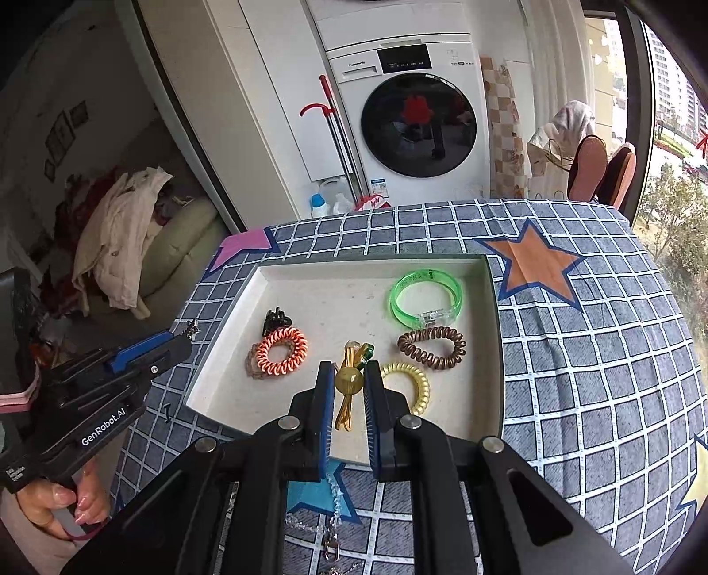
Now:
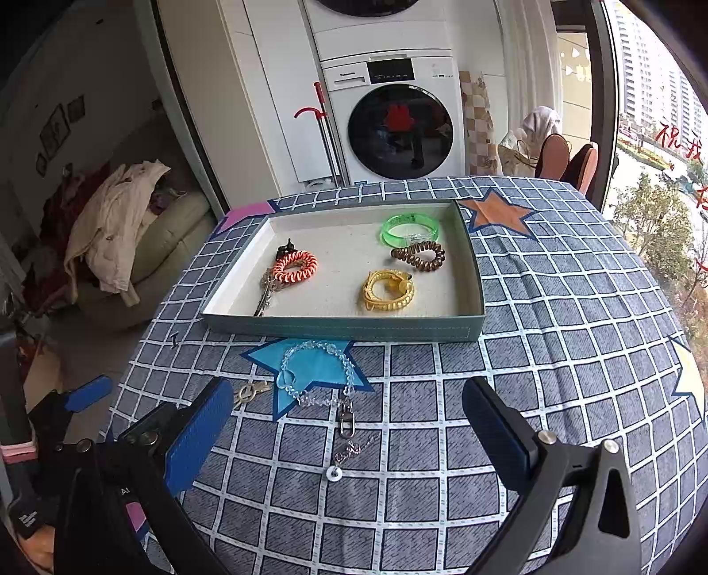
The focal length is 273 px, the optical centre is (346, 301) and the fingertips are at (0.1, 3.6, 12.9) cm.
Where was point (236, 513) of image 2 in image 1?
out of view
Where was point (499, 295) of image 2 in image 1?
[525, 406]
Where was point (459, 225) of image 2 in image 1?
[489, 295]
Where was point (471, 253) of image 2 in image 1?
[499, 344]
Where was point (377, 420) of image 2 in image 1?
[361, 551]
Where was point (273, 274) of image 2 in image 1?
[257, 359]
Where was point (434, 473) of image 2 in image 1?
out of view
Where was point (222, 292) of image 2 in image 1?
[204, 379]
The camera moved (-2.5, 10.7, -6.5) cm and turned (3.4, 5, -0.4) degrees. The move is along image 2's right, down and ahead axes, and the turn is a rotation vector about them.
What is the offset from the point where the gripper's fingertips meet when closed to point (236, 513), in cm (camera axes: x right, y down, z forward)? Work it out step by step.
Match in image 1: out of view, so can't triangulate
Estimated depth ≈ 15.4 cm
Right of the camera ≈ -8.7 cm
Down from the camera ≈ 16.8 cm
Offset = (right, down, depth) - fingertips = (-8.7, 16.8, 15.4) - (0.1, 3.6, 12.9) = (-8.8, 13.2, 2.5) cm
Between the fingers? no
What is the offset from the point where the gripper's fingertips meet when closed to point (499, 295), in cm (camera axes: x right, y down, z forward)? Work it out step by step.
Match in image 1: (525, 406)
Lens distortion: too large to triangulate
Estimated depth ≈ 25.1 cm
Right of the camera ≈ 15.8 cm
Down from the camera ≈ -0.7 cm
Offset = (right, down, depth) - fingertips = (15.8, -0.7, 25.1) - (0.1, 3.6, 12.9) = (15.7, -4.3, 12.2) cm
Between the fingers? no
